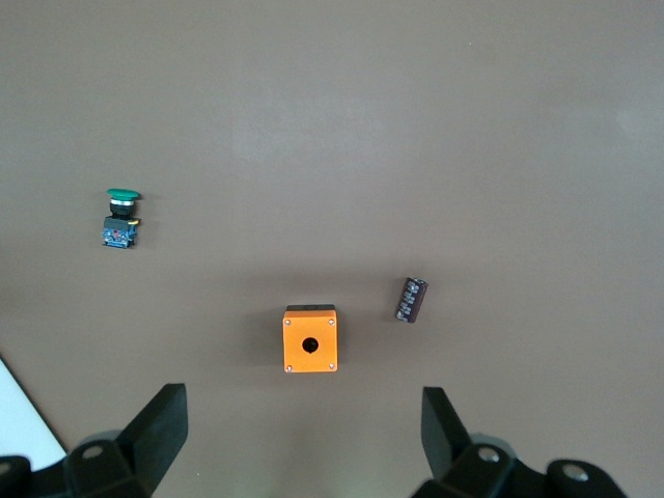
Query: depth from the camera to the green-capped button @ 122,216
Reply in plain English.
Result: Maybe 548 millimeters.
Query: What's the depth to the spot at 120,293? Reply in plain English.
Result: Approximately 586 millimeters.
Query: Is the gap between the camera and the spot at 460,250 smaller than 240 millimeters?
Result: No
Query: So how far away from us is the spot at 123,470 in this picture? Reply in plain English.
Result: It's roughly 104 millimeters from the lens.
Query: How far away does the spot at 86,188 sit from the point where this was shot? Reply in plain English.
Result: Depth: 560 millimeters.
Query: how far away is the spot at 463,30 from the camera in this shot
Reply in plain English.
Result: Close to 544 millimeters.
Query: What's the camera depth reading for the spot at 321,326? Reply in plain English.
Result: 540 millimeters, roughly.
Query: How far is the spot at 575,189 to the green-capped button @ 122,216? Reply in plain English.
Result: Around 646 millimeters.
